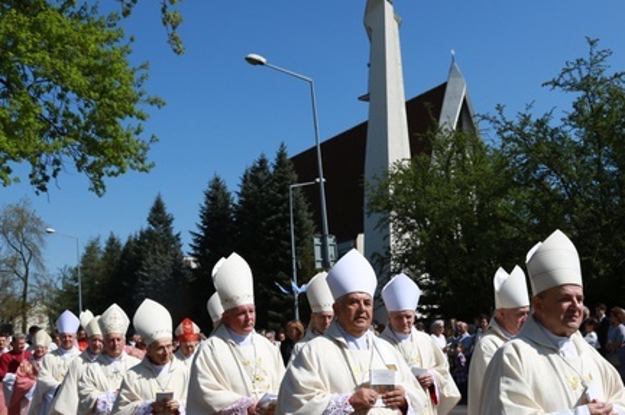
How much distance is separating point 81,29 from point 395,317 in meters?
10.2

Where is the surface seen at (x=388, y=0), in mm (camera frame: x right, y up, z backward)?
(4215, 11388, -50485)

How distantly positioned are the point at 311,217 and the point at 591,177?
29.5m

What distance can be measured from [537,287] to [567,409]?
0.68 meters

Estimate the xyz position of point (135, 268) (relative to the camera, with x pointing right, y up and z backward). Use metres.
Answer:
(-14.50, -5.01, -74.44)

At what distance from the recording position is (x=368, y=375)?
530cm

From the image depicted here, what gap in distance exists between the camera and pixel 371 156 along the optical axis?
49814mm

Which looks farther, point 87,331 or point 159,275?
point 159,275

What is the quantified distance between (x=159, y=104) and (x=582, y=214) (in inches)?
546

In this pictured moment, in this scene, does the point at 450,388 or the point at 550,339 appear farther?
the point at 450,388

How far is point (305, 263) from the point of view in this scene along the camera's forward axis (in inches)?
1962

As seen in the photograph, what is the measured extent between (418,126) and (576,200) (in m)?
30.2

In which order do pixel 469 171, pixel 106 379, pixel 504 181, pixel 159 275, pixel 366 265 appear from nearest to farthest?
1. pixel 366 265
2. pixel 106 379
3. pixel 504 181
4. pixel 469 171
5. pixel 159 275

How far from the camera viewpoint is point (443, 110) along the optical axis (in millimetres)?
51882

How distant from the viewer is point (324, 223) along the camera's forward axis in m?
25.7

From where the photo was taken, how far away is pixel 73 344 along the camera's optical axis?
12828mm

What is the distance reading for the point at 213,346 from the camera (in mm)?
6878

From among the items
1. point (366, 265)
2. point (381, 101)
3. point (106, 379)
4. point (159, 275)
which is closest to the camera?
point (366, 265)

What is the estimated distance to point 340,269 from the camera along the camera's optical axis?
5.48 meters

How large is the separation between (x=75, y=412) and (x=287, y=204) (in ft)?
137

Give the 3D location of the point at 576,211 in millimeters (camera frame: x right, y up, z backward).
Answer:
(7962, -127, -26941)

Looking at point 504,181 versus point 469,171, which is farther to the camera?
point 469,171

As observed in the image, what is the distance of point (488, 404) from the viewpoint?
4.23 meters
